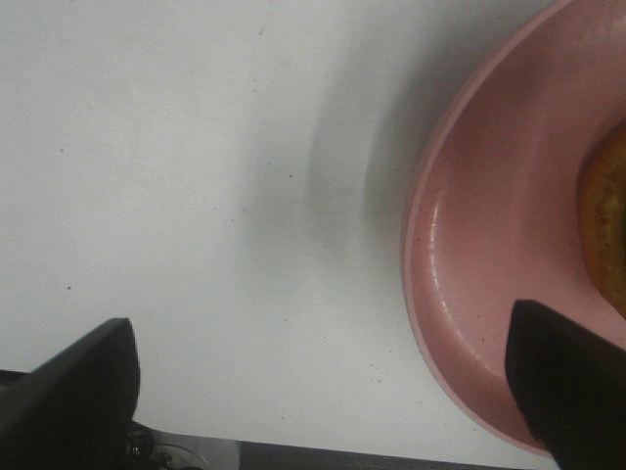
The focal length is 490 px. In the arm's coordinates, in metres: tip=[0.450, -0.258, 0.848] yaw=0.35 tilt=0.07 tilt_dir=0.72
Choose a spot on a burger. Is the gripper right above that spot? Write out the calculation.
Burger: at (608, 224)
Spot straight below the gripper: (295, 218)
Offset right in the image ≈ 0.119 m
Offset up in the image ≈ 0.005 m
Image right, in the arm's axes = (cos(yaw), sin(yaw)) = (cos(0.35), sin(0.35)) = (0.939, 0.343)
Image up, in the arm's axes = (-sin(yaw), cos(yaw)) = (-0.343, 0.939)
Move = offset right × image right + offset up × image up = 0.119 × (0.939, 0.343) + 0.005 × (-0.343, 0.939) = (0.110, 0.046) m
Target = tip + move = (0.450, -0.258) + (0.110, 0.046) = (0.560, -0.212) m
Length of the move = √(0.110² + 0.046²) = 0.119 m
Lined up (within 0.02 m)? 0.119 ≥ 0.02, so no
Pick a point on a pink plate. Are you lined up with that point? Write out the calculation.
Pink plate: at (461, 283)
Spot straight below the gripper: (295, 218)
Offset right in the image ≈ 0.074 m
Offset up in the image ≈ -0.029 m
Image right, in the arm's axes = (cos(yaw), sin(yaw)) = (cos(0.35), sin(0.35)) = (0.939, 0.343)
Image up, in the arm's axes = (-sin(yaw), cos(yaw)) = (-0.343, 0.939)
Move = offset right × image right + offset up × image up = 0.074 × (0.939, 0.343) + (-0.029) × (-0.343, 0.939) = (0.079, -0.002) m
Target = tip + move = (0.450, -0.258) + (0.079, -0.002) = (0.529, -0.260) m
Length of the move = √(0.079² + (-0.002)²) = 0.079 m
Lined up (within 0.02 m)? 0.079 ≥ 0.02, so no
